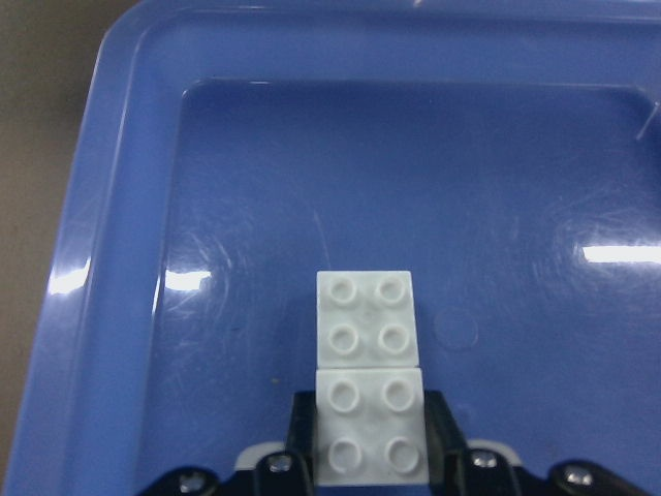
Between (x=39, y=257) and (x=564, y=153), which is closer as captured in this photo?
(x=39, y=257)

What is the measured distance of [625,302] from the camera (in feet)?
0.604

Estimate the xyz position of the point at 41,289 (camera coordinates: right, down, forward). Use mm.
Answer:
(-108, 15, 177)

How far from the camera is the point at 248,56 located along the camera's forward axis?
8.30 inches

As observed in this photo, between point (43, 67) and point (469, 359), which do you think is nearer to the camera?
point (469, 359)

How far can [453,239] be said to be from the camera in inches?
7.54

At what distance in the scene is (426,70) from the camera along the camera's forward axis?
0.718 ft

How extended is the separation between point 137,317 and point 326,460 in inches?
3.25

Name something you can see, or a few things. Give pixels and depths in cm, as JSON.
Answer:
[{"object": "blue tray", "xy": [124, 206], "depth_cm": 17.1}]

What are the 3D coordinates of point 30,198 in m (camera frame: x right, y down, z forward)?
(-0.121, -0.020, 0.192)

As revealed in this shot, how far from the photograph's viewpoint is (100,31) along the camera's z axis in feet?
0.750

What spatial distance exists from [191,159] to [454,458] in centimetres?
15.1

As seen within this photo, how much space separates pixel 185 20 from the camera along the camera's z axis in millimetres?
197

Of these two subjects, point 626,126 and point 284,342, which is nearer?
point 284,342

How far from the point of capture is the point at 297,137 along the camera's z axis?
0.682ft

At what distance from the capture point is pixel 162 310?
0.175 metres

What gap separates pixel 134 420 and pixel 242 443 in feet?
0.120

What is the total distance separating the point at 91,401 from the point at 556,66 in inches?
9.04
